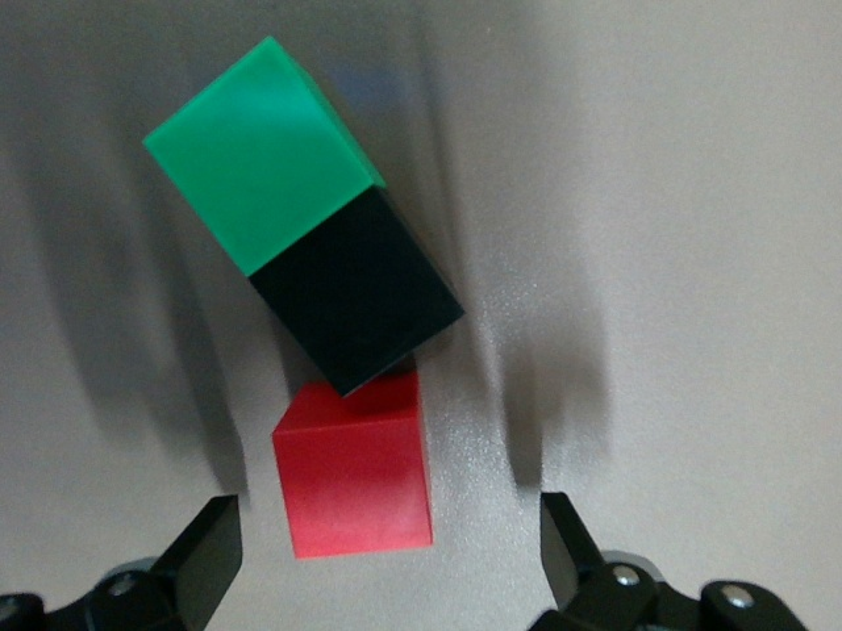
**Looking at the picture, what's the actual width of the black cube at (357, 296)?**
3.3 cm

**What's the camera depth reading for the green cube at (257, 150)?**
10.2 cm

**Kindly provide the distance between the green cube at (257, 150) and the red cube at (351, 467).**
7.2 cm

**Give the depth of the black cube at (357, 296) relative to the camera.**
10.8 cm

